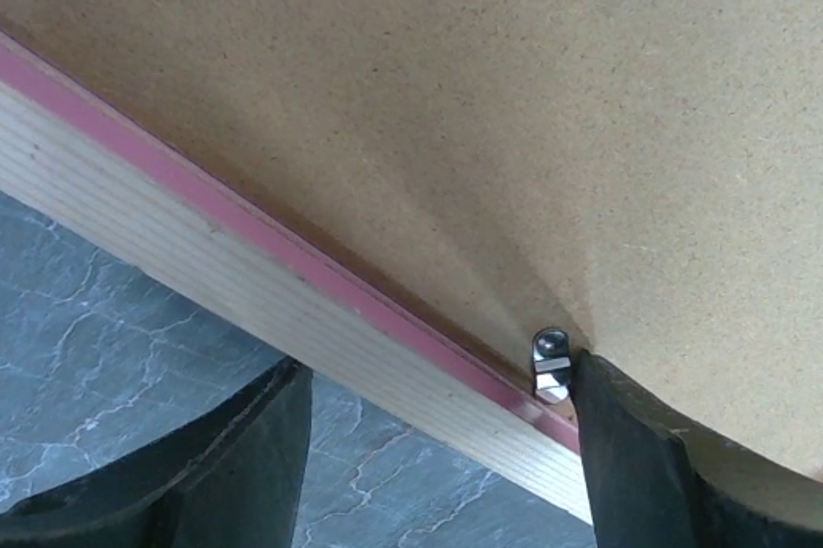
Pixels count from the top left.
(1) Relative to my gripper, is the brown backing board seen at (710,132) on the left or the right?
Solution: Hmm, right.
